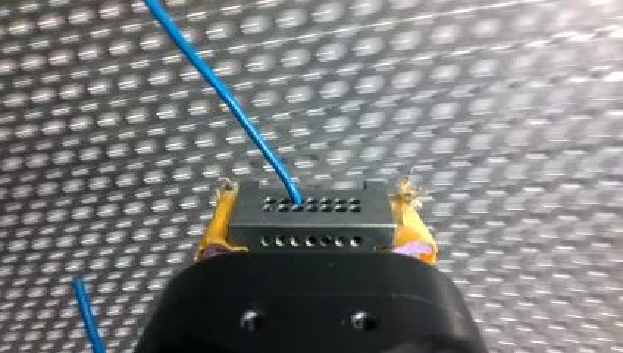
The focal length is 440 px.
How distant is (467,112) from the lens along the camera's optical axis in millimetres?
242

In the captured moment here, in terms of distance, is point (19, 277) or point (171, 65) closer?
point (171, 65)

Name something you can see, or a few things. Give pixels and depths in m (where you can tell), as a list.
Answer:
- blue cable [222, 88]
- dark grey connector [307, 216]: 0.117 m

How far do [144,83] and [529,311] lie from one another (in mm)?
279

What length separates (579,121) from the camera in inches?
9.29

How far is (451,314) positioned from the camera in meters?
0.075

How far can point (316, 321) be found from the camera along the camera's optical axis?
0.072 m

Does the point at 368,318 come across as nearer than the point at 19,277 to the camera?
Yes

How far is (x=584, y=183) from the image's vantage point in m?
0.248

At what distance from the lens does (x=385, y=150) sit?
25.6 cm

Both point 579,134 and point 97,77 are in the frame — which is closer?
point 579,134

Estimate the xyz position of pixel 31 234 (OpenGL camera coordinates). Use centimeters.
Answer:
(-19.7, -3.8, -31.3)

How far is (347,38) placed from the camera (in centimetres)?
23.6

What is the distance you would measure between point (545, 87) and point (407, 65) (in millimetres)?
72

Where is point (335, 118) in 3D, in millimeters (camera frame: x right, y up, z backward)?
(15, 36, -253)

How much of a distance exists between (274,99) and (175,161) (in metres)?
0.076

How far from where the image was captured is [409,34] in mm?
231

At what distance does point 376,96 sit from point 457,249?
109 millimetres
